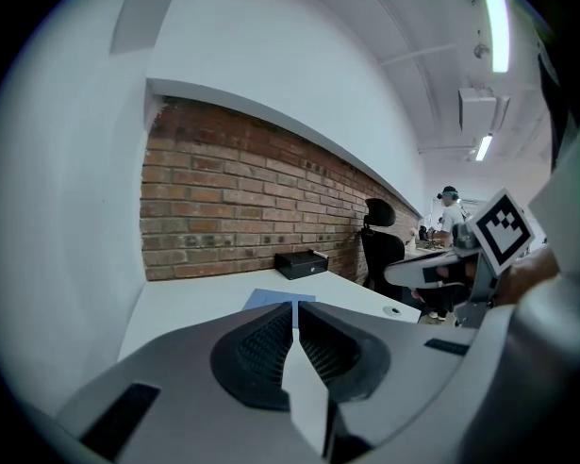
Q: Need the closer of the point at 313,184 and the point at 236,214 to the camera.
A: the point at 236,214
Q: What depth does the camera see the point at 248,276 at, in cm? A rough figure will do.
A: 58 cm
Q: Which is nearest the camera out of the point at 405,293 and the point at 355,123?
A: the point at 355,123
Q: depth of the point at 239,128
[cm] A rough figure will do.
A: 50 cm
